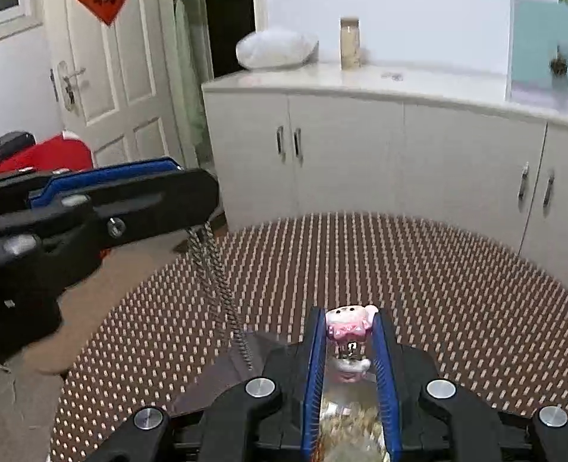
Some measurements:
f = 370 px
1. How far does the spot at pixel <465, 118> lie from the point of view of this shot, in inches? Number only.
31.3
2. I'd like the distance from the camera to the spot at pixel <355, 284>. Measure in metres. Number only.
0.398
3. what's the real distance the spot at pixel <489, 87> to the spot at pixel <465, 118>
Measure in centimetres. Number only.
24.9
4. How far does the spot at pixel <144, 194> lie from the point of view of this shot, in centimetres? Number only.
9.9
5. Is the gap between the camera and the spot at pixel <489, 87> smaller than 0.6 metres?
no
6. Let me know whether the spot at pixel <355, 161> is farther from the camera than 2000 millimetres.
no
